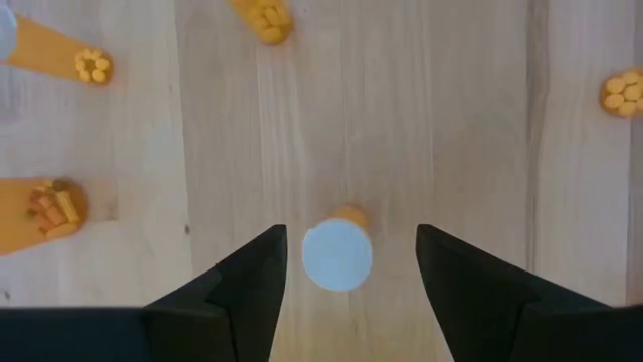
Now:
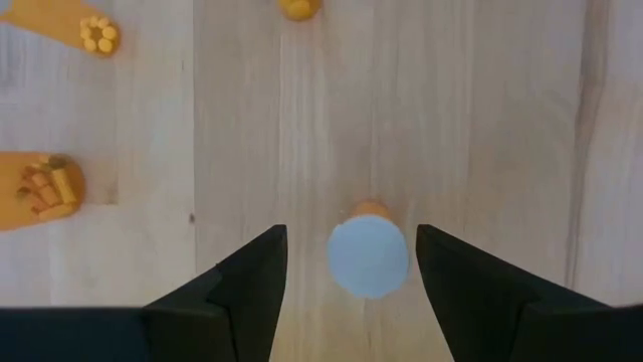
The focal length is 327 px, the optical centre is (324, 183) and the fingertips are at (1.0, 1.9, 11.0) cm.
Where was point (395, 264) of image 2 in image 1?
[359, 261]
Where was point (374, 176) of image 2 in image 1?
[349, 181]
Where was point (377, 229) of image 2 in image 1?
[342, 231]
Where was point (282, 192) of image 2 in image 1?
[268, 200]
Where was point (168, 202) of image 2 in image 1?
[164, 216]
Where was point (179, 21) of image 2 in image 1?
[165, 50]
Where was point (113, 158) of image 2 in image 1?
[111, 178]
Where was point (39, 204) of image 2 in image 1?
[46, 224]
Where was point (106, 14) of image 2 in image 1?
[99, 47]
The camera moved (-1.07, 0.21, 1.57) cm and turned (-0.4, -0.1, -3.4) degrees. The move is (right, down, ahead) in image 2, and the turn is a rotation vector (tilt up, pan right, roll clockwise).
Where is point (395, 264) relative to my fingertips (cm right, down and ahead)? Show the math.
Match in image 1: (359, 261)
Lens distortion: small
With the camera's turn undone = (359, 261) rotated by (0.4, 0.1, 3.4) degrees = (355, 261)
Disparity in x = 355 - 395 = -40 px
Pixels from centre = 355 - 324 = 31 px
Depth = (focal length * move right - pixels from centre * move ahead) / disparity = (327 * (-1.07) - 31 * 1.57) / (-40) = (-349.89 - 48.67) / (-40) = -398.56 / (-40) = 10.0 cm
Right of the camera = (x - centre x) * depth / focal length = (395 - 324) * 10.0 / 327 = 2.2 cm
Down from the camera = (y - centre y) * depth / focal length = (264 - 183) * 10.0 / 327 = 2.5 cm
Offset = (right, down, depth) - fingertips = (2.2, 2.5, 10.0) - (1.0, 1.9, 11.0) = (1.2, 0.6, -1.0) cm
Between the fingers? yes
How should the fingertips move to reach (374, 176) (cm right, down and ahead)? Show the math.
Match in image 1: (349, 181)
Lens distortion: small
With the camera's turn undone = (349, 181) rotated by (0.4, 0.1, 3.4) degrees = (350, 180)
Disparity in x = 350 - 374 = -24 px
Pixels from centre = 350 - 324 = 26 px
Depth = (focal length * move right - pixels from centre * move ahead) / disparity = (327 * (-1.07) - 26 * 1.57) / (-24) = (-349.89 - 40.82) / (-24) = -390.71 / (-24) = 16.3 cm
Right of the camera = (x - centre x) * depth / focal length = (374 - 324) * 16.3 / 327 = 2.5 cm
Down from the camera = (y - centre y) * depth / focal length = (176 - 183) * 16.3 / 327 = -0.3 cm
Offset = (right, down, depth) - fingertips = (2.5, -0.3, 16.3) - (1.0, 1.9, 11.0) = (1.5, -2.2, 5.3) cm
Between the fingers? no
